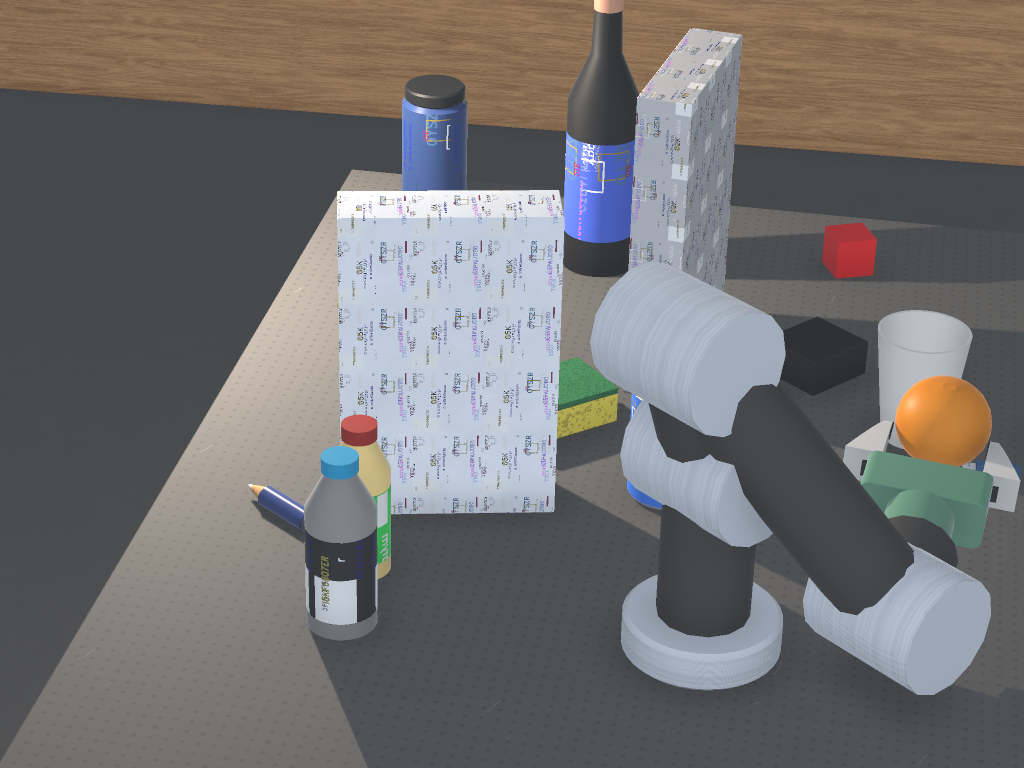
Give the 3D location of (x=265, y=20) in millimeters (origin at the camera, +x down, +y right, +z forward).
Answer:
(-733, -497, 4854)

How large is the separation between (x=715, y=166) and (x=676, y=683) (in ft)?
1.98

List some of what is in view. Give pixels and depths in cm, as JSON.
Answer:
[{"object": "bottle", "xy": [600, 153], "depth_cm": 246.1}]

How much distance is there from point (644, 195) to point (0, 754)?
132.7cm

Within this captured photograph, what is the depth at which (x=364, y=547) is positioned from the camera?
191.1 centimetres

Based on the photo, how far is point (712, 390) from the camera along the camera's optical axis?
174.0 centimetres

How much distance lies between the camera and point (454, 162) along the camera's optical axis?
2.62m

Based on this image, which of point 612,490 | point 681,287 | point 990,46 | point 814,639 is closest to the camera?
point 681,287

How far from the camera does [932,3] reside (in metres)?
4.64

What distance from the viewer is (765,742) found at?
6.036 feet

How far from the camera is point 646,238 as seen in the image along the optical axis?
2.23 m

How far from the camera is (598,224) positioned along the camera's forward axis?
98.42 inches

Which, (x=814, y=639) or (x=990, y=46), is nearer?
(x=814, y=639)

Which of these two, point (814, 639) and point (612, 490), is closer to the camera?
point (814, 639)

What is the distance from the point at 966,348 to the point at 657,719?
0.53 m

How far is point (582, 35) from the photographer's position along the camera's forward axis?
187.93 inches

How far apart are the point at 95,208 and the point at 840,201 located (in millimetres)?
1414

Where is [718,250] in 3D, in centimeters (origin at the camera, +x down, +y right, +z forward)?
(-13.2, 20.5, 238.3)
